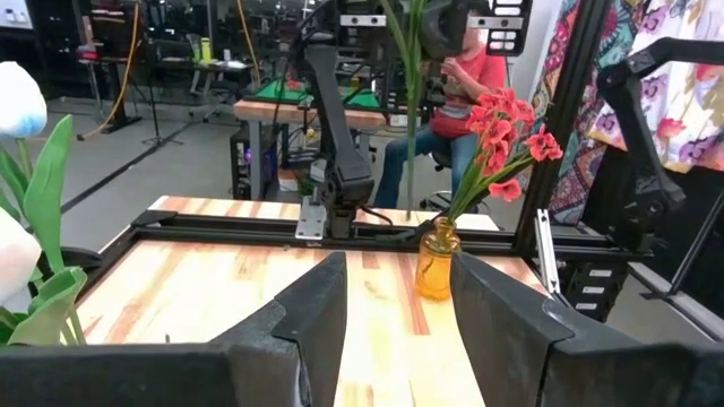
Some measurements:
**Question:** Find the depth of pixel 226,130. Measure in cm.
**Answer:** approx. 435.6 cm

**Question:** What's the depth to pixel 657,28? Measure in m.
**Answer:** approx. 2.044 m

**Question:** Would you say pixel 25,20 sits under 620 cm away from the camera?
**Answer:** yes

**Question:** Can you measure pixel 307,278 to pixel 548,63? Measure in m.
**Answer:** approx. 3.759 m

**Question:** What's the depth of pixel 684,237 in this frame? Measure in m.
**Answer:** approx. 2.059 m

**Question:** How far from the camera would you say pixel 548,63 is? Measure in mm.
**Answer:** approx. 3221 mm

